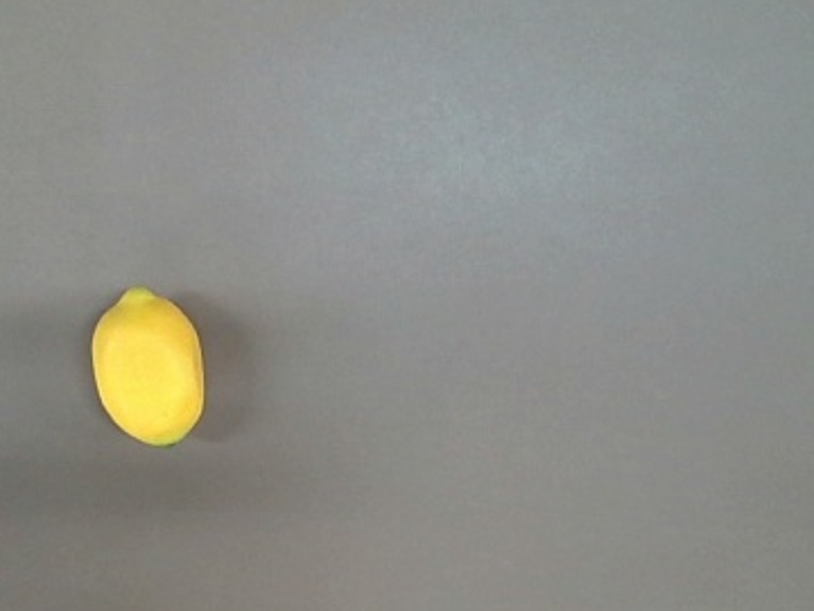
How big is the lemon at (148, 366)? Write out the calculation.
Physical span ≈ 8.6 cm
Endpoints: (148, 290), (148, 442)
Span in the image = 442 - 290 = 152 px
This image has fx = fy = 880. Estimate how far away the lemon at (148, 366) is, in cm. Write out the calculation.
Depth = focal length × physical span / span in the image = 880 × 8.6 / 152 = 49.8 cm
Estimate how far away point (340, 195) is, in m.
0.514
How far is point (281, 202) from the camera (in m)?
0.515
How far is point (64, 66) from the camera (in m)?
0.501
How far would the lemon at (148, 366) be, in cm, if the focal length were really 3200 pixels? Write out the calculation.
Depth = focal length × physical span / span in the image = 3200 × 8.6 / 152 = 181.1 cm
